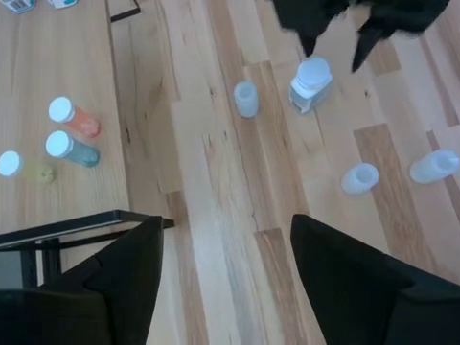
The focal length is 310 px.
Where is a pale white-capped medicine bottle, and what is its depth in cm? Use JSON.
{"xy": [64, 148], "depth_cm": 30.9}
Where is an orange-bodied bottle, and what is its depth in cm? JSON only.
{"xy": [66, 114], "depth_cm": 31.6}
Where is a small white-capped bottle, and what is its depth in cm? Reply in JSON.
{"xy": [311, 81], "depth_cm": 39.3}
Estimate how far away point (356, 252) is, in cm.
7.5
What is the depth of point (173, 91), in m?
0.529
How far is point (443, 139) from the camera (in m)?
0.420
